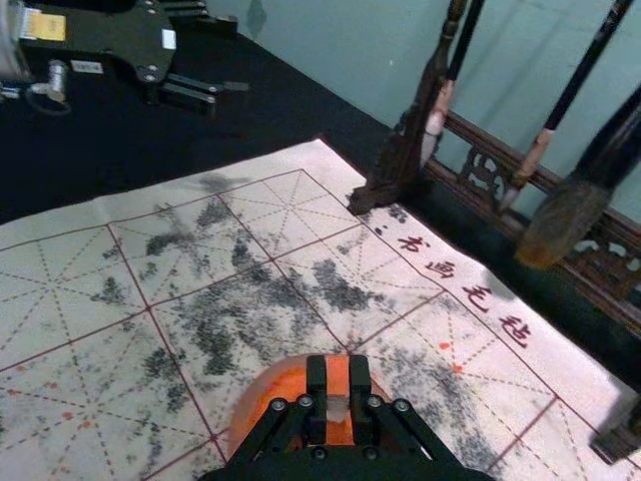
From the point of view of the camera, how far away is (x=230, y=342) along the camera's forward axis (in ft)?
0.856

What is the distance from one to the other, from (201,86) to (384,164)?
16.8 centimetres

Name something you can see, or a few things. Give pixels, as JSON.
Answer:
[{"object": "small orange-ended block", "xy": [338, 376]}]

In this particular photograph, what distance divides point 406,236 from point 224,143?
0.749 feet

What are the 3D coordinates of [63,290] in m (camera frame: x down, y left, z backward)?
(0.034, 0.177, -0.273)

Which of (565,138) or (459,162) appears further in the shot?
(459,162)

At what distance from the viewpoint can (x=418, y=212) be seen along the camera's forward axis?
0.388 metres

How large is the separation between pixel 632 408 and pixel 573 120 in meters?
0.236

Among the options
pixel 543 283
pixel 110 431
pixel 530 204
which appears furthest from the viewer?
pixel 530 204

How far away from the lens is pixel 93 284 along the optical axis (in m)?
0.280

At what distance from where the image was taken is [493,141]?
28.9 centimetres

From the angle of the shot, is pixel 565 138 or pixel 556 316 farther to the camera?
pixel 565 138

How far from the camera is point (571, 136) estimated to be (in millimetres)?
352

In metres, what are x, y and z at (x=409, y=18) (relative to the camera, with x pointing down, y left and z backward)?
(-0.256, -0.105, -0.451)

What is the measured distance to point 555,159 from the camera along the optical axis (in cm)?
36.8

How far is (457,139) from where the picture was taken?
419 millimetres

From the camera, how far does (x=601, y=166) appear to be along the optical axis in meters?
0.211

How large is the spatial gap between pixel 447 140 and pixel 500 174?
0.151m
